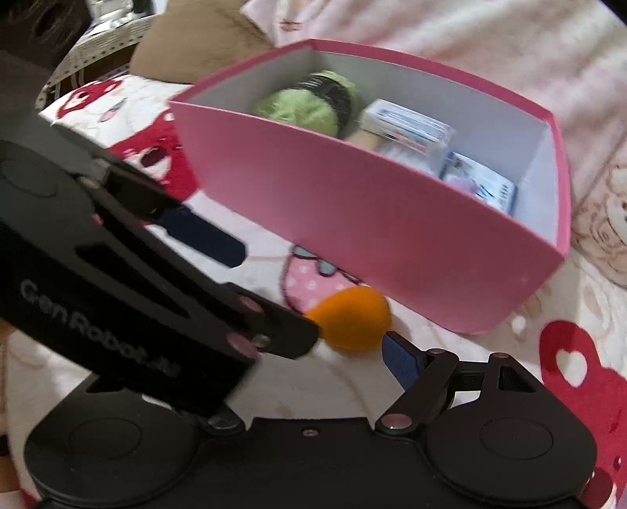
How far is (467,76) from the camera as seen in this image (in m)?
0.205

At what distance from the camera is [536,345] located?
0.552 feet

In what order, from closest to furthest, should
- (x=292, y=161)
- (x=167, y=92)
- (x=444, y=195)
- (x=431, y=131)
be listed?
(x=444, y=195)
(x=292, y=161)
(x=431, y=131)
(x=167, y=92)

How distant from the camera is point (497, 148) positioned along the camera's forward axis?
0.240 m

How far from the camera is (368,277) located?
204 mm

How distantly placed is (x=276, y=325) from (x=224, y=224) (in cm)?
17.2

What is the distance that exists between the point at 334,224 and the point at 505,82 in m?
0.256

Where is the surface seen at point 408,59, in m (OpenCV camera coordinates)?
(0.101, -0.218, 0.229)

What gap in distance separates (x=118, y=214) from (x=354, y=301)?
135mm

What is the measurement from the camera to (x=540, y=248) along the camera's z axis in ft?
0.313

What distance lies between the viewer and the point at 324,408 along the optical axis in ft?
0.532

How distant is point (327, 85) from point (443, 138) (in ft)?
0.422

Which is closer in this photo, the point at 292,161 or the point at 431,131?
the point at 292,161

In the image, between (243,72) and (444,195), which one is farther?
(243,72)

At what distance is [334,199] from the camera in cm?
16.3

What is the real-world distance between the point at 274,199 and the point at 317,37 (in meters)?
0.268

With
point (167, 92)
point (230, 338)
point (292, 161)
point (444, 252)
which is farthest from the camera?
point (167, 92)

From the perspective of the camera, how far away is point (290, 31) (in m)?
0.300

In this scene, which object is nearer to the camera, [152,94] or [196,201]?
[196,201]

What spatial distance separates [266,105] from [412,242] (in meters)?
0.209

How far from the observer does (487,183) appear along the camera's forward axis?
0.803 ft

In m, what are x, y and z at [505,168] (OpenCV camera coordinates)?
(0.210, -0.111, 0.248)

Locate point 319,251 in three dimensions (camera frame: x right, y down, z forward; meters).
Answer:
(0.007, -0.014, 0.220)
